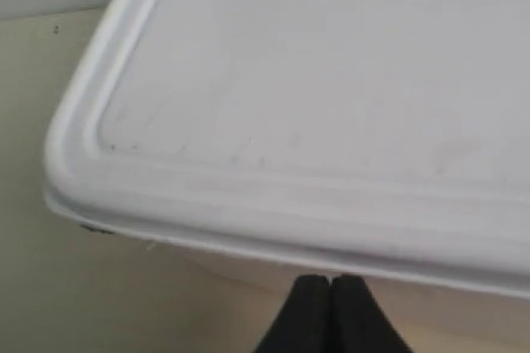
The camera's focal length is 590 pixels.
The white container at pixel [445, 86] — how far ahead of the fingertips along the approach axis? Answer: 29 millimeters ahead.
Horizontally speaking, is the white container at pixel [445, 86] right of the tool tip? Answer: Yes.
